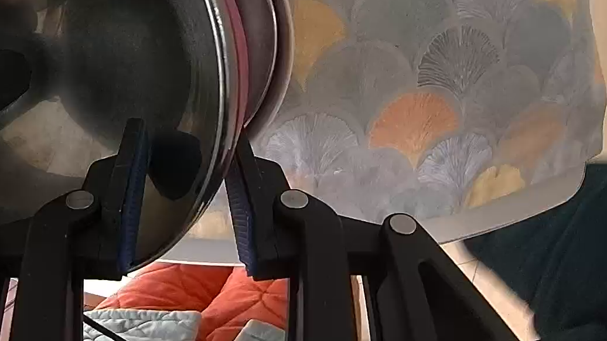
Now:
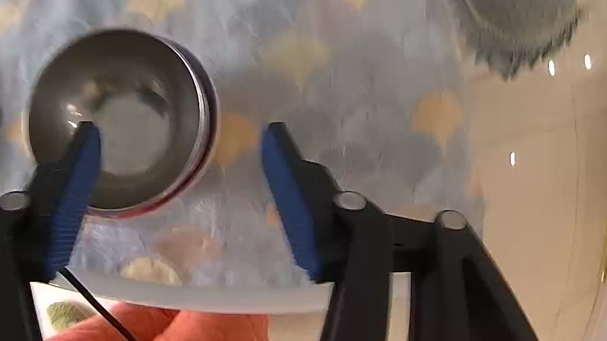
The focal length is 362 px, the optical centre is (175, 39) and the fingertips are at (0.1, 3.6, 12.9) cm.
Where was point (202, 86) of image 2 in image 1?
out of view
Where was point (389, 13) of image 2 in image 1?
out of view
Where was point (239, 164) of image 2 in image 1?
[324, 70]
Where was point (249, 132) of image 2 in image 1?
[331, 21]
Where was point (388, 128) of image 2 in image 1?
out of view
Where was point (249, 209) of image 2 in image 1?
[343, 131]
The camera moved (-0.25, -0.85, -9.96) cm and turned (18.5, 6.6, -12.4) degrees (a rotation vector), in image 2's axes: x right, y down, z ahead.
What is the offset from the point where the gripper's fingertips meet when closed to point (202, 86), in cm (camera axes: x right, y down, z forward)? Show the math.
In image 1: out of view, so can't triangulate
Depth ≈ 22.5 cm
Right of the camera = (x - centre x) × depth / focal length = (202 - 175) × 22.5 / 362 = 1.7 cm
Down from the camera = (y - centre y) × depth / focal length = (86 - 39) × 22.5 / 362 = 2.9 cm
Offset = (right, down, depth) - fingertips = (1.7, 2.9, 22.5) - (0.1, 3.6, 12.9) = (1.6, -0.7, 9.6) cm
Between the fingers? no
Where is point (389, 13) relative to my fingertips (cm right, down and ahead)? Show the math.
In image 1: out of view, so can't triangulate
Depth ≈ 29.3 cm
Right of the camera ≈ 19.8 cm
Down from the camera ≈ -2.4 cm
Offset = (right, down, depth) - fingertips = (19.8, -2.4, 29.3) - (0.1, 3.6, 12.9) = (19.7, -6.0, 16.4) cm
Between the fingers? no
